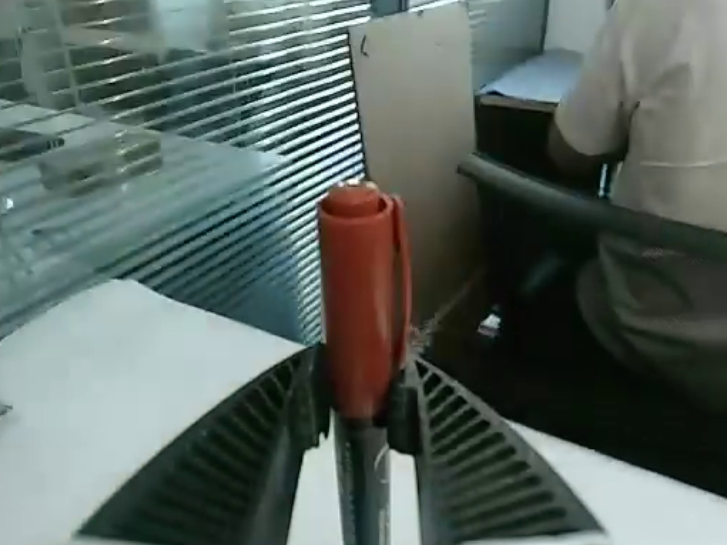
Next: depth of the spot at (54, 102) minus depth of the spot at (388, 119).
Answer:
-16.1 inches
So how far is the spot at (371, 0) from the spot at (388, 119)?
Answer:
8.5 inches
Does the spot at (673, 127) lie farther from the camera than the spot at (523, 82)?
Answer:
nope
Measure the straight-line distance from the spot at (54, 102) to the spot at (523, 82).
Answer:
47.2 inches
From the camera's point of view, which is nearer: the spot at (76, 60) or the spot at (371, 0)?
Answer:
the spot at (76, 60)
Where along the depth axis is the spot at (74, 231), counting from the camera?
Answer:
29.2 inches
